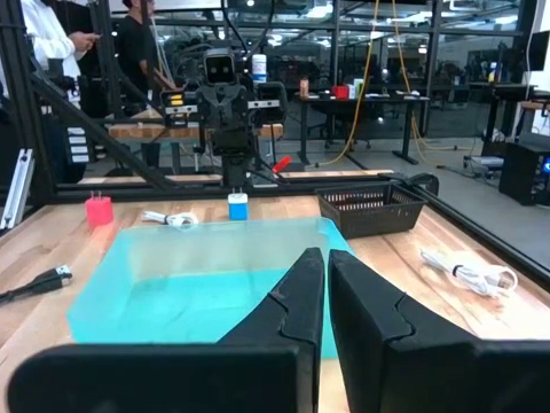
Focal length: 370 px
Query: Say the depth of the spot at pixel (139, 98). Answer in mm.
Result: Approx. 2058 mm
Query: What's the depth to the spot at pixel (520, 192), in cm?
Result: Approx. 306 cm
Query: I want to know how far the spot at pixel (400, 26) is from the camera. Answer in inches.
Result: Approx. 169 in
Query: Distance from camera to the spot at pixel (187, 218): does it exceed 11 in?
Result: Yes
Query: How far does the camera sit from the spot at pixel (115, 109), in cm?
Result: Approx. 178 cm
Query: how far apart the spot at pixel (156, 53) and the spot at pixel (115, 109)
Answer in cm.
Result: Approx. 66 cm
